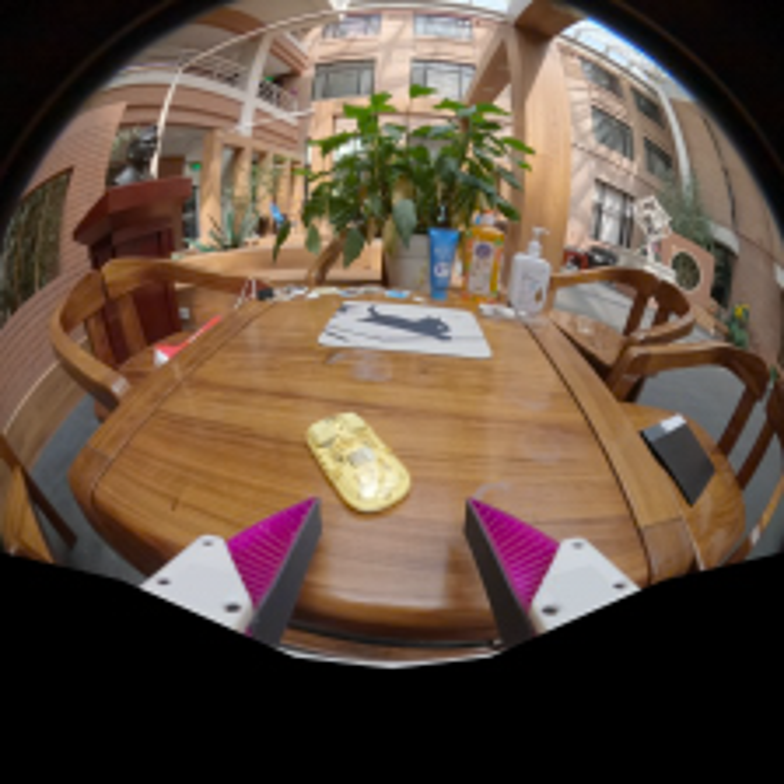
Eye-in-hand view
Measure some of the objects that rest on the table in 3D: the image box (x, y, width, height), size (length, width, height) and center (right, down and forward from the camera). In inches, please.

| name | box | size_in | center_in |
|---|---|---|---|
| yellow case | [308, 413, 102, 98] | [3.8, 2.1, 0.6] | [-1.2, 2.2, 9.7] |

